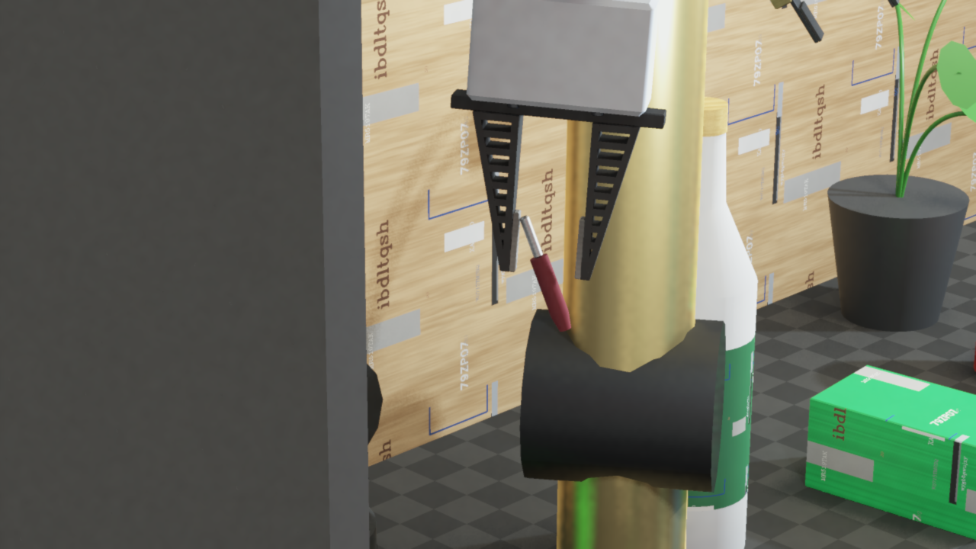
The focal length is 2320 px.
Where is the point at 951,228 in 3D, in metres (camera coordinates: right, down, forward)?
(0.373, -0.037, 1.863)

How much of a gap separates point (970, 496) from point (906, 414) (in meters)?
0.073

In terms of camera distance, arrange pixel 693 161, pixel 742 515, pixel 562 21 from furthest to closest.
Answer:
1. pixel 742 515
2. pixel 693 161
3. pixel 562 21

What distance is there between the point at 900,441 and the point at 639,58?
0.710m

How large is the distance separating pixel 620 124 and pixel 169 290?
191 mm

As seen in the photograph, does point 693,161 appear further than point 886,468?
No

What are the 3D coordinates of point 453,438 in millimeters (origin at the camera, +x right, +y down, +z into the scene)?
(-25, 120, 1691)

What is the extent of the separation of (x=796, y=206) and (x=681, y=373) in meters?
1.234

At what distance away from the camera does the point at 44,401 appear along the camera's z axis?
3.266 feet

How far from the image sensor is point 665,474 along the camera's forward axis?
130.1 centimetres

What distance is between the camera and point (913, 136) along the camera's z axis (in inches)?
103.24

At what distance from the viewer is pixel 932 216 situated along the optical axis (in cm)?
184.6

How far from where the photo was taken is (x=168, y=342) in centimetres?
91.9

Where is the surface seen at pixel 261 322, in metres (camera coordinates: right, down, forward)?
(-0.085, 0.018, 0.872)

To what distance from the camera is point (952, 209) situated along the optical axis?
186.4 cm

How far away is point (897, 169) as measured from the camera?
189.0 centimetres

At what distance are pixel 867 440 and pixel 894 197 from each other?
37.0 cm

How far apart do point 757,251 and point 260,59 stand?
167.0 cm

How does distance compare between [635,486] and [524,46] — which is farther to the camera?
[635,486]

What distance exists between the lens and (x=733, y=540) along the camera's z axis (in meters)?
1.510

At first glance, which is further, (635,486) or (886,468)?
(886,468)

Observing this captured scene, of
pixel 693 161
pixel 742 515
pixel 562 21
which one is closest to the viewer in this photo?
pixel 562 21

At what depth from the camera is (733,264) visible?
56.98 inches
